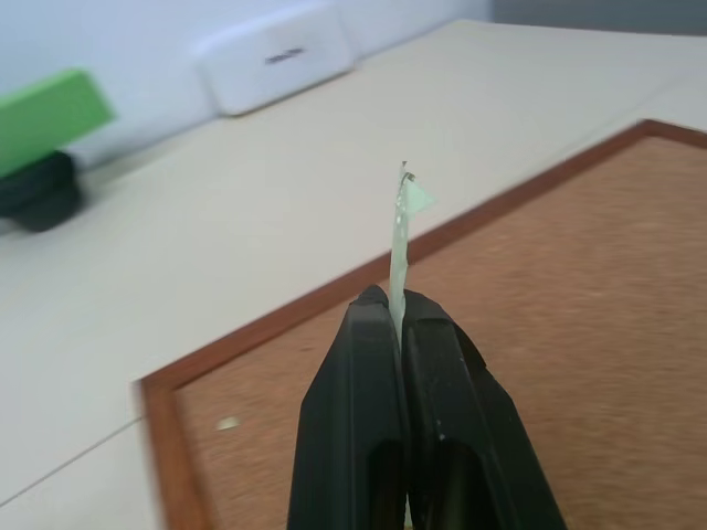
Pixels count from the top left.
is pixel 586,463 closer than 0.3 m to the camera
yes

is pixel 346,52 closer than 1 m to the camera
yes

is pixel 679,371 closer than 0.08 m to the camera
no

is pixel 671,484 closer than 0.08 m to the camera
no

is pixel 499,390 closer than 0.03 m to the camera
no

